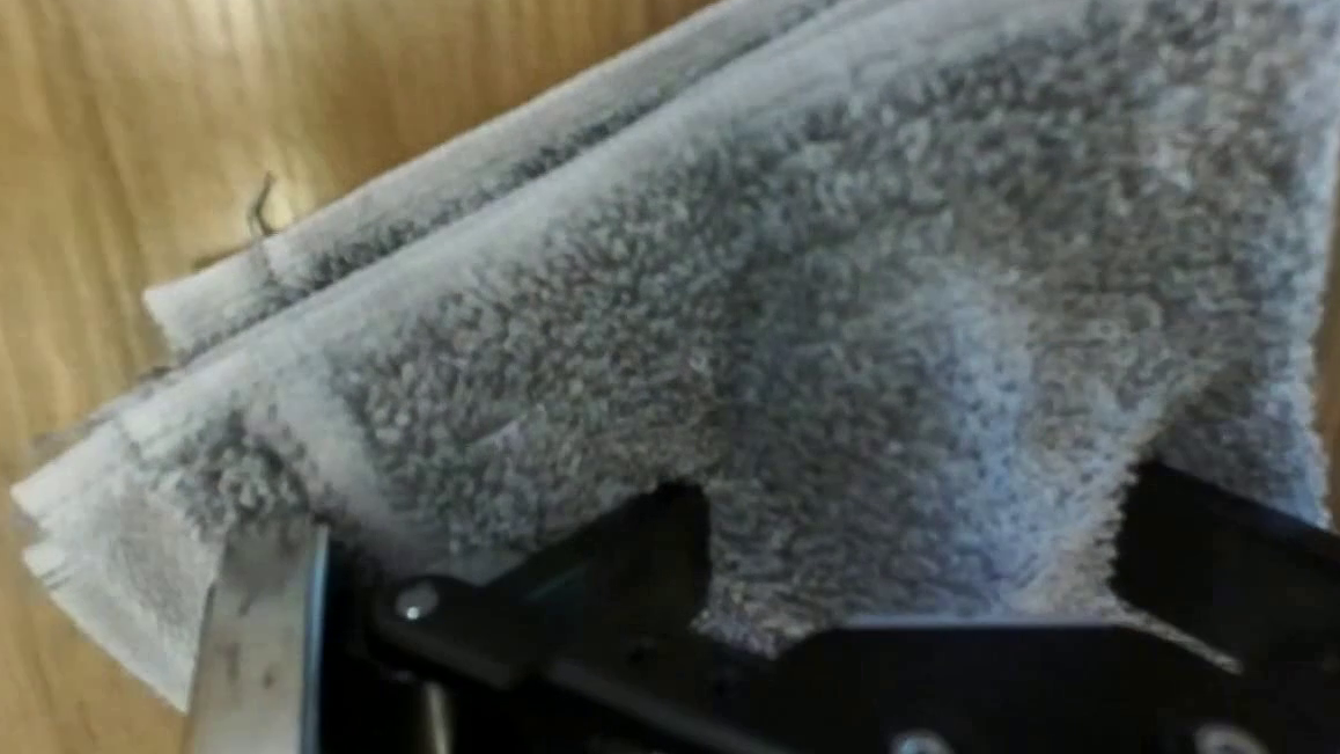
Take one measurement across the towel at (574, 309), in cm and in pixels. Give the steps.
True size ~ 16.8 cm
Endpoints: (168, 347), (1330, 239)
Size in pixels = sqrt((1330 - 168)**2 + (347 - 239)**2) = 1167 px
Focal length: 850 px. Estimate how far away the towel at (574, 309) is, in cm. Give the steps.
Distance = focal length * true size / size in pixels = 850 * 16.8 / 1167 = 12.2 cm
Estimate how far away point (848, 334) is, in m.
0.126
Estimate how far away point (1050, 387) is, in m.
0.132
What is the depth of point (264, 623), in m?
0.094
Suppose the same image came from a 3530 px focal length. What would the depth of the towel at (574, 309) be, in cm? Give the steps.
Distance = focal length * true size / size in pixels = 3530 * 16.8 / 1167 = 50.8 cm
